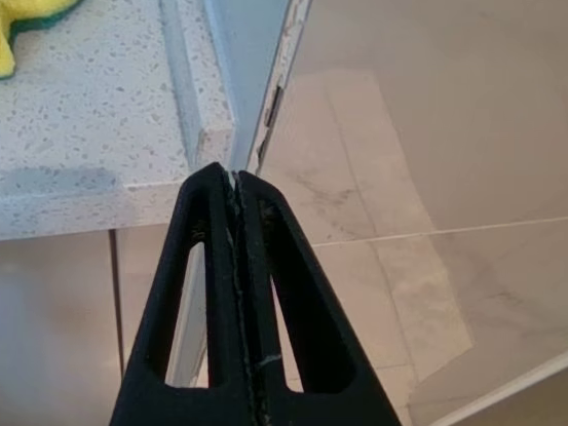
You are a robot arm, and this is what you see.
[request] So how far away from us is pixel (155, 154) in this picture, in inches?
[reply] Roughly 12.4 in from the viewpoint.
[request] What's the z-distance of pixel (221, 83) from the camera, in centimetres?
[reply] Pixel (221, 83) sits about 29.1 cm away.
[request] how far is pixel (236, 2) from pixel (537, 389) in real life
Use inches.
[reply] Around 28.7 in.
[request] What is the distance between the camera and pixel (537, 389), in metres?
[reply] 0.847 m or so.
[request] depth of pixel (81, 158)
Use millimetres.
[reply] It's 306 mm away.
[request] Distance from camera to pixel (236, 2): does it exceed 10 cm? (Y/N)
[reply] Y
